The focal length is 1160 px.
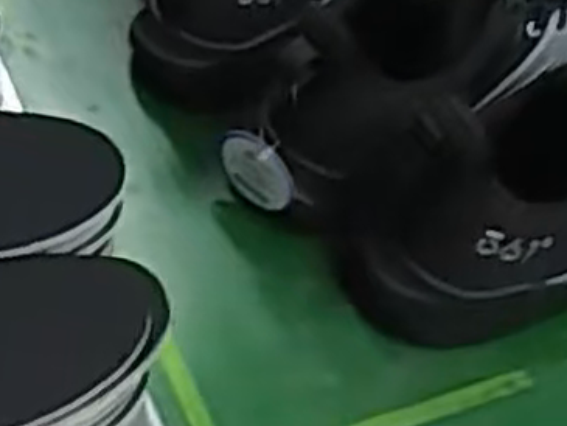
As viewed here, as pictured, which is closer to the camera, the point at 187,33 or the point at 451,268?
the point at 451,268

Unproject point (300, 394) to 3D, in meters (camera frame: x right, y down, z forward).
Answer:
(0.008, 0.086, 0.557)

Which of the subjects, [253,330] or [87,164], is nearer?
[87,164]

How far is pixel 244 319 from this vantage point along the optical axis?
22.58 inches

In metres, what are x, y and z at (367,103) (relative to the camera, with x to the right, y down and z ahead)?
(0.040, -0.052, 0.563)

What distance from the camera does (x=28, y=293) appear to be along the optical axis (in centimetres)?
48.2

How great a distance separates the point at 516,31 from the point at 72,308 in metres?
0.27

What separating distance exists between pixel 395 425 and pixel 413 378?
0.086ft

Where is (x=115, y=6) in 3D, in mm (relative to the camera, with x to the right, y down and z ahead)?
(-97, -120, 667)

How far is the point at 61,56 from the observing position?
0.66 m

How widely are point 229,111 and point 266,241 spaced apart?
8.2 centimetres

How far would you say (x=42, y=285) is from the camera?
0.48 metres

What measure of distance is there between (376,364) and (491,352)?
0.191 feet

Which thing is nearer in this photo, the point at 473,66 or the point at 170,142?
the point at 473,66

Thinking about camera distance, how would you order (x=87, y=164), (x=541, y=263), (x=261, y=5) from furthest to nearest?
(x=261, y=5)
(x=541, y=263)
(x=87, y=164)

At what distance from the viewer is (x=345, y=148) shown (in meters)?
0.58

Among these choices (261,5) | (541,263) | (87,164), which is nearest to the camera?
(87,164)

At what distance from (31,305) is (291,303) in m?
0.15

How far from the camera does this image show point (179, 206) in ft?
2.02

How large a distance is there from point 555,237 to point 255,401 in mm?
156

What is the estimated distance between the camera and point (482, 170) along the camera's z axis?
52.0 cm

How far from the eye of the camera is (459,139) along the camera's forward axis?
1.683ft

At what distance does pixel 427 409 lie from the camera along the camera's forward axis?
1.857 ft
